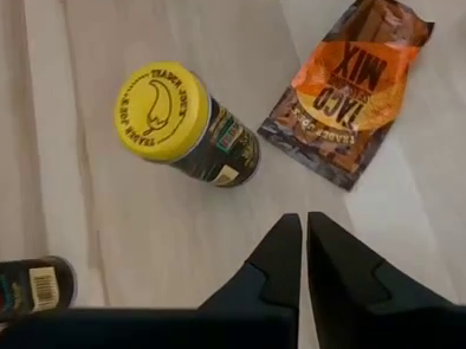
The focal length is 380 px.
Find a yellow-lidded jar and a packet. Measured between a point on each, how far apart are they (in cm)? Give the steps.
Yellow-lidded jar: pixel (179, 124), depth ~ 17.5 cm
Packet: pixel (350, 86), depth ~ 26.4 cm
Offset across the image ~ 10.4 cm
Depth offset = 26.4 - 17.5 = 8.9 cm
Total distance = sqrt(offset across the image**2 + depth offset**2) = sqrt(10.4**2 + 8.9**2) = 13.7 cm
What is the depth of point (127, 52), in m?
0.327
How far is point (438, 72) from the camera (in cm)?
25.9
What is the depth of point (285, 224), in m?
0.095
